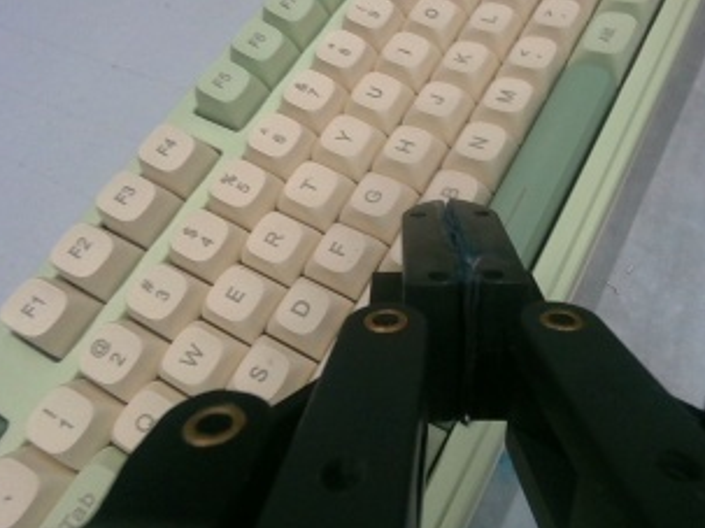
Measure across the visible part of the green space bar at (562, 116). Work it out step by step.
True size ≈ 1.7 cm
Edge pixels: (543, 107), (595, 133)
Size in pixels = √((595 - 543)² + (133 - 107)²) = 58 px
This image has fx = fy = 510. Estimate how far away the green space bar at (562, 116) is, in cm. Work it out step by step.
Distance = focal length · true size / size in pixels = 510 · 1.7 / 58 = 14.9 cm
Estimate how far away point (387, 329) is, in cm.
7.7
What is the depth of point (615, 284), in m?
0.15
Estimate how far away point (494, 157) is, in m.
0.14
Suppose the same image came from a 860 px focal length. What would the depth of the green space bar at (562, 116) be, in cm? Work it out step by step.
Distance = focal length · true size / size in pixels = 860 · 1.7 / 58 = 25.2 cm
